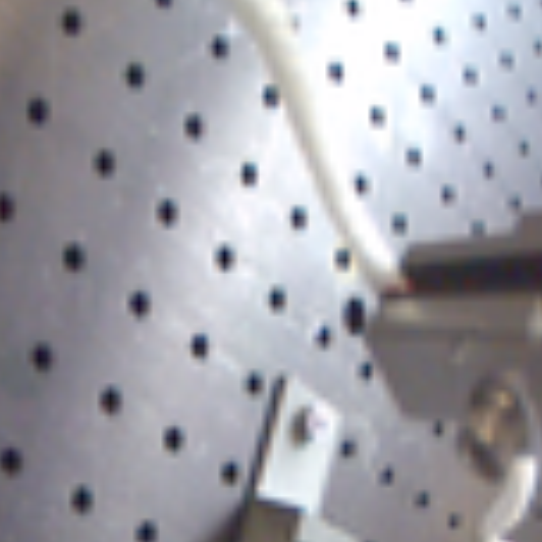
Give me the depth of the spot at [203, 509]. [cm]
24.7 centimetres
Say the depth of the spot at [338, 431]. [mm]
286 millimetres
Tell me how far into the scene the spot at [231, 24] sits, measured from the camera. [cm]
26.1 centimetres
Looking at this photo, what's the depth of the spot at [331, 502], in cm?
28.3 centimetres
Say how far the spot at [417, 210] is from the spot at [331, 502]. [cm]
10.2 centimetres
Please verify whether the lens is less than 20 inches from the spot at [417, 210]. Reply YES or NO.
YES
